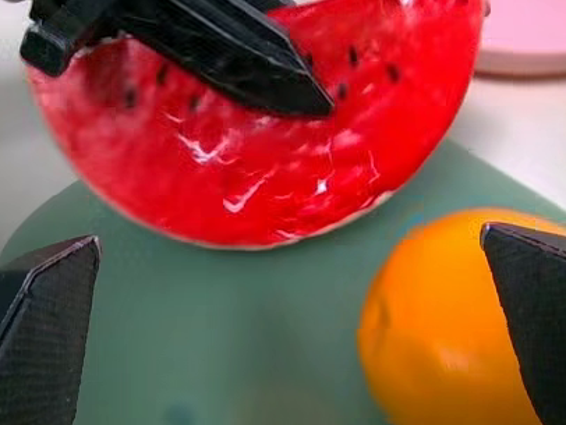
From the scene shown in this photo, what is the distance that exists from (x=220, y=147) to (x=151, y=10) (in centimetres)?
5.1

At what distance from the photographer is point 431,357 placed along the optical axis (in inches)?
5.03

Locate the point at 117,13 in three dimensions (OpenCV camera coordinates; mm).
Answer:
(-49, -59, 160)

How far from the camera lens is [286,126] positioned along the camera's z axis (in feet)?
0.621

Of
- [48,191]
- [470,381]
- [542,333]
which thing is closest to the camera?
[542,333]

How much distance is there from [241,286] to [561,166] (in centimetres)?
14.8

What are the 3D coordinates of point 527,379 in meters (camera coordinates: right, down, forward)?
(0.040, 0.027, 0.092)

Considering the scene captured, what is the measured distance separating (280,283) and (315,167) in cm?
4.3

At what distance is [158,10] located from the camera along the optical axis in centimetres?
15.7

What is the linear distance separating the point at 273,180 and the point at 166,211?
39 mm

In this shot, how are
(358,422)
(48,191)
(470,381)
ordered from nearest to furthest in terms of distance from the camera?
(470,381), (358,422), (48,191)

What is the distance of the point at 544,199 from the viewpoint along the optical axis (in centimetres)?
22.7

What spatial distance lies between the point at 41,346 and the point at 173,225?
0.393 ft

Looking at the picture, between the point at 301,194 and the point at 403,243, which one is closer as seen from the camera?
the point at 403,243

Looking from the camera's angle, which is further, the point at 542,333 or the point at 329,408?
the point at 329,408

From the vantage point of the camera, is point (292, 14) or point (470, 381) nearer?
point (470, 381)

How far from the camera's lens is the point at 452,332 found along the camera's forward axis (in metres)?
0.128

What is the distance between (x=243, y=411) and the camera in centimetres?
16.5

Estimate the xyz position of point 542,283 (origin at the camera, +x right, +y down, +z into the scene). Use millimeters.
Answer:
(39, 11, 87)

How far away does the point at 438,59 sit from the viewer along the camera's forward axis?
0.192 m

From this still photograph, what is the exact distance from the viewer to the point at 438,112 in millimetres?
194

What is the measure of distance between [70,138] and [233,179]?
57 mm

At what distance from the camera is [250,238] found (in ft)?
0.634
